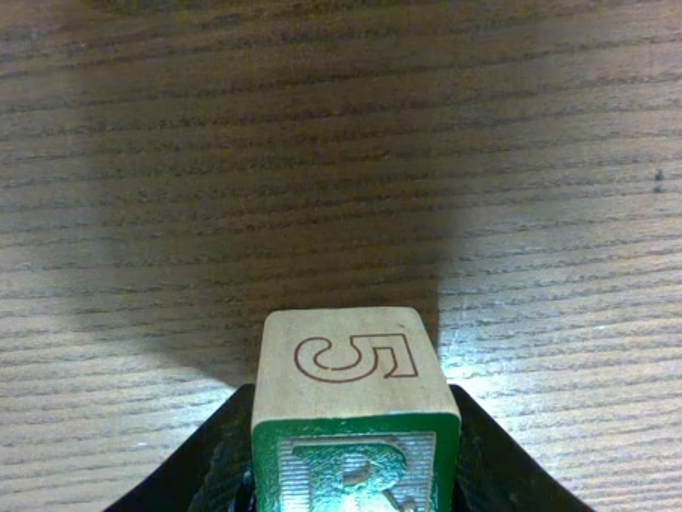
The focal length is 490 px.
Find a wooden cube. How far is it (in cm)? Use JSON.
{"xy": [356, 411], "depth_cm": 7.1}
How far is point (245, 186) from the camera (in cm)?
8.5
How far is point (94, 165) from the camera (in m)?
0.08
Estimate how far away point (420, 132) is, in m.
0.08
